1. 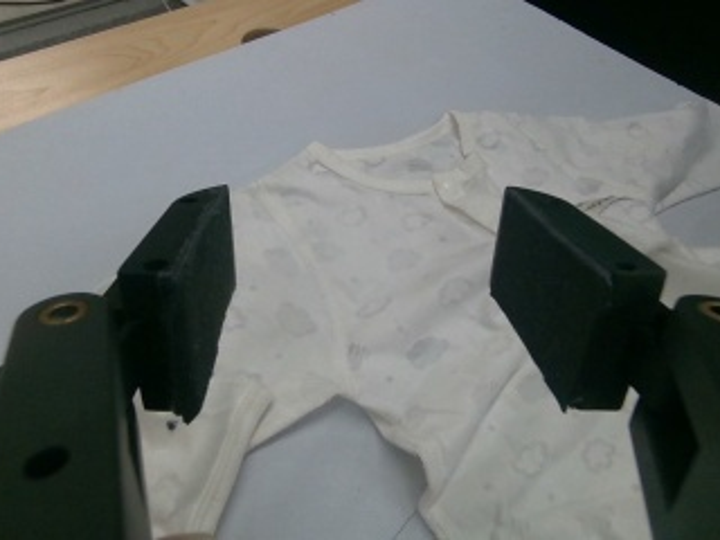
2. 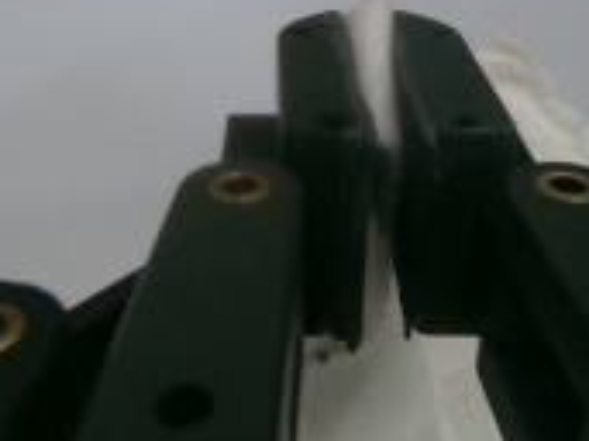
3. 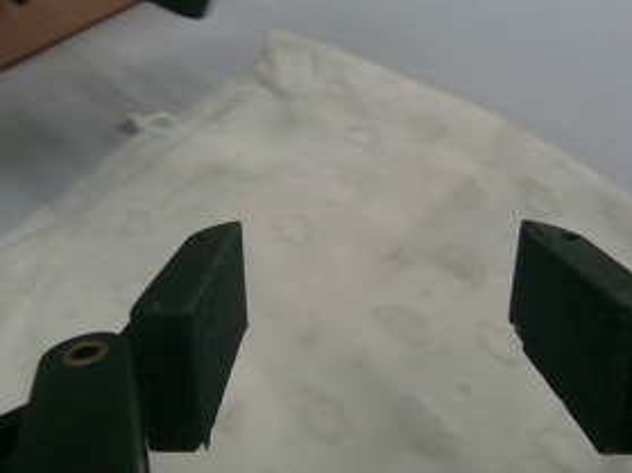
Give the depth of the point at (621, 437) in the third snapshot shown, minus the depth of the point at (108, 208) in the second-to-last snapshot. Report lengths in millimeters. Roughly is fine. -147 mm
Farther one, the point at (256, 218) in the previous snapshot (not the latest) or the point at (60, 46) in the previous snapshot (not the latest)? the point at (60, 46) in the previous snapshot (not the latest)
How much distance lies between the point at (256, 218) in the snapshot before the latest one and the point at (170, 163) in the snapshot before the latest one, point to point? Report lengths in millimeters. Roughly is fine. 157 mm
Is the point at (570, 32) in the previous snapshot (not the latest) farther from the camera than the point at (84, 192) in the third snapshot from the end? yes
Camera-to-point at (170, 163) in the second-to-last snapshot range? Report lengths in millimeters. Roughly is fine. 229 mm
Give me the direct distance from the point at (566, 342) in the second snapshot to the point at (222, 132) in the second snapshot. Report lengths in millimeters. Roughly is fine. 183 mm
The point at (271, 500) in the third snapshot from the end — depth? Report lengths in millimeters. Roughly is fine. 189 mm
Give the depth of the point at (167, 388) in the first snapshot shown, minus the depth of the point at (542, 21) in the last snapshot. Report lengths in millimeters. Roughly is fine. -222 mm
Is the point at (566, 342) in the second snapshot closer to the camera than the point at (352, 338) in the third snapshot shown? yes
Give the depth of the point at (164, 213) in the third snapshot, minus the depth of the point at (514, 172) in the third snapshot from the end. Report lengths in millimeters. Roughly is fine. -101 mm
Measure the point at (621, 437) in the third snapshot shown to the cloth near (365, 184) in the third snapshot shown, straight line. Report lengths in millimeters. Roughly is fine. 169 mm
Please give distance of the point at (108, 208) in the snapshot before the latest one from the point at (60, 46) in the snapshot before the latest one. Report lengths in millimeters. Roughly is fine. 60 mm
